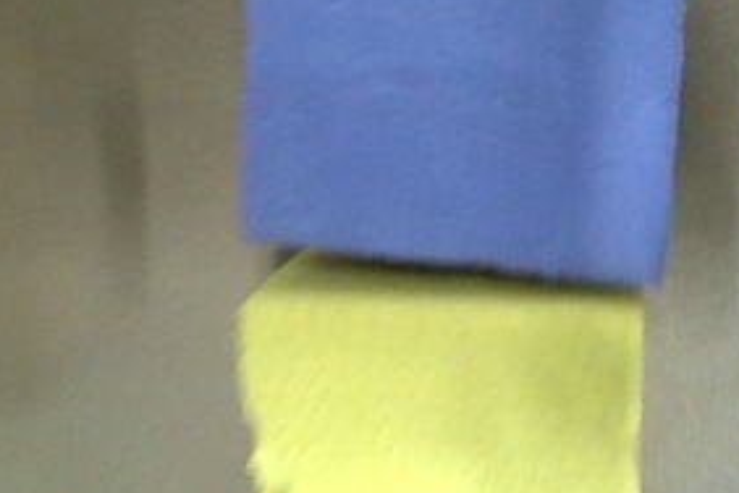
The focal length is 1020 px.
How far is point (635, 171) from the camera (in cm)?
13.9
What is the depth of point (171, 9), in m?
0.207
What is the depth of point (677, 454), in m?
0.205
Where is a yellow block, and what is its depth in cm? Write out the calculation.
Location: (444, 420)
Opposite edges: (258, 479), (638, 479)
Apparent size = 638 - 258 = 380 px
Real size ≈ 5.6 cm
Distance from the camera = focal length · real size / apparent size = 1020 · 5.6 / 380 = 15.0 cm
